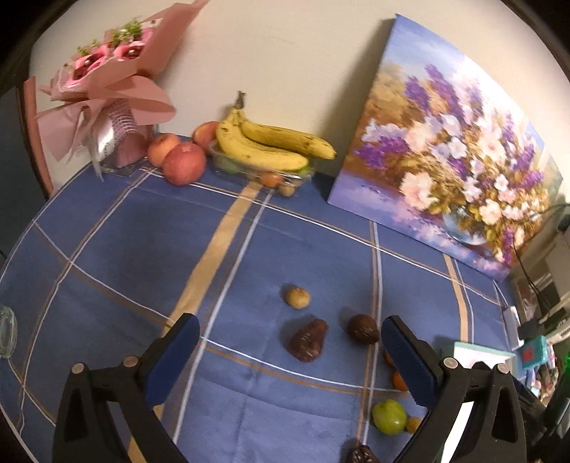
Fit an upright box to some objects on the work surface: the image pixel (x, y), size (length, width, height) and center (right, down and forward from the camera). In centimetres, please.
1. dark brown wrinkled fruit: [306, 345], [5.0, 3.3, 2.3], [2.4, 11.2, 20.7] cm
2. dark brown wrinkled fruit: [363, 328], [3.9, 2.9, 2.5], [9.0, 11.5, 22.4] cm
3. small tan round fruit: [297, 297], [2.7, 2.0, 1.7], [1.4, 7.7, 24.0] cm

